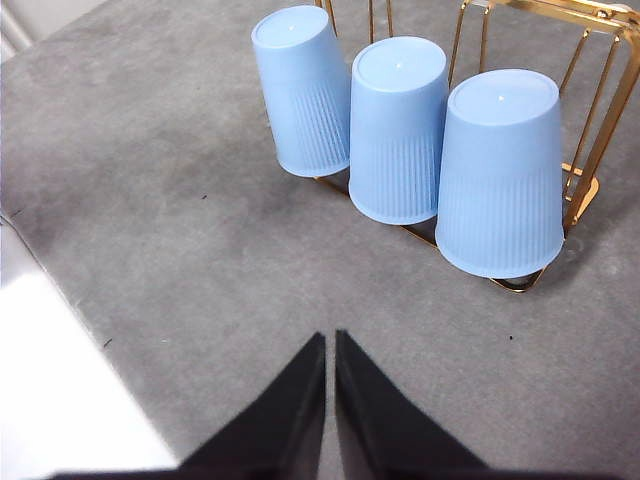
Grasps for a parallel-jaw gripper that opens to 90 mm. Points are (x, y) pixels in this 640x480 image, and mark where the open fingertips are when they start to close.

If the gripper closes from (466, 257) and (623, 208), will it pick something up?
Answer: No

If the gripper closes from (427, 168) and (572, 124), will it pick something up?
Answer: Yes

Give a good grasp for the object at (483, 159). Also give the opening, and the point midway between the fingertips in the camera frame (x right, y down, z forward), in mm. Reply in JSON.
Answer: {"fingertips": [[428, 173], [573, 120]], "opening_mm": 89, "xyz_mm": [99, -53, 260]}

